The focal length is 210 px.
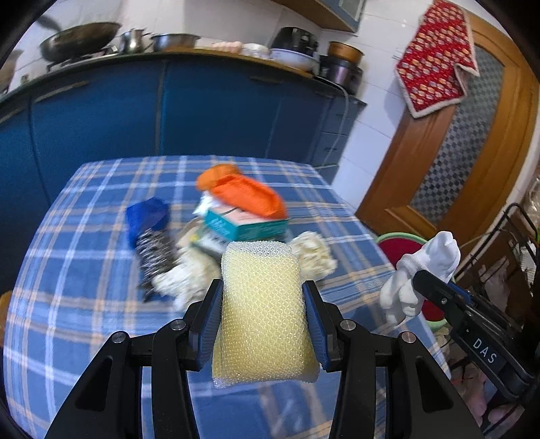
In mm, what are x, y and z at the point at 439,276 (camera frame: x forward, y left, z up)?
(125, -145, -38)

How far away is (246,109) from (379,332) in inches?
29.16

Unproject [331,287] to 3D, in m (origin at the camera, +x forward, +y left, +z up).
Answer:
(0.239, -0.081, -0.069)

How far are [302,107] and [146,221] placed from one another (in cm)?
86.7

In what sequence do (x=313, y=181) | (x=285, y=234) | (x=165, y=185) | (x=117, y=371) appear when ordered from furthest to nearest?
(x=313, y=181), (x=165, y=185), (x=285, y=234), (x=117, y=371)

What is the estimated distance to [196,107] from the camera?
526 mm

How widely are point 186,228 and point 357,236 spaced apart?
0.267 meters

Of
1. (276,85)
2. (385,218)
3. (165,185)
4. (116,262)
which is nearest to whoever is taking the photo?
(116,262)

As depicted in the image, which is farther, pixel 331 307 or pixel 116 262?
pixel 116 262

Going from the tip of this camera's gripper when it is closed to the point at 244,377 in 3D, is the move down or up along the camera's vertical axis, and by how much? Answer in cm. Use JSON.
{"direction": "down", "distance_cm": 3.4}

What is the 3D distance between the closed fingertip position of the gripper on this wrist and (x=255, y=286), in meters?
0.023

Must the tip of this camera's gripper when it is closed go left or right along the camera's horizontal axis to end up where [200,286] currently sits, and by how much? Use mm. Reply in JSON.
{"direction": "left", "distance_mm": 55}

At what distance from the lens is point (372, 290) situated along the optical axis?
245 mm

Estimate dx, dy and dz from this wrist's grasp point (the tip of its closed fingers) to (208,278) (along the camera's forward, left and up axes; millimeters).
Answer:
(41, 49, -6)

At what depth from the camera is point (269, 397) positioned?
0.136m

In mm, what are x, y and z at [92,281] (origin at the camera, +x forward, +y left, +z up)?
(167, 192, -56)

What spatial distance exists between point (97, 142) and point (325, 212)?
58.7cm

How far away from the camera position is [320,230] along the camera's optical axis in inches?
12.50

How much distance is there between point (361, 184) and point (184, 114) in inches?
49.75

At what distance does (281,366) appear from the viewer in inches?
3.28

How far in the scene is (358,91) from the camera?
1081 mm

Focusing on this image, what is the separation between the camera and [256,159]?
1.517 feet

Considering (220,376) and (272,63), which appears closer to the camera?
(220,376)

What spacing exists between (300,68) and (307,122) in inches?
11.34

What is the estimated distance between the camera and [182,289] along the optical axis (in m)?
0.163

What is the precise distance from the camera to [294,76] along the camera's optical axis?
2.169 feet

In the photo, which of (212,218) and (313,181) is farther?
(313,181)
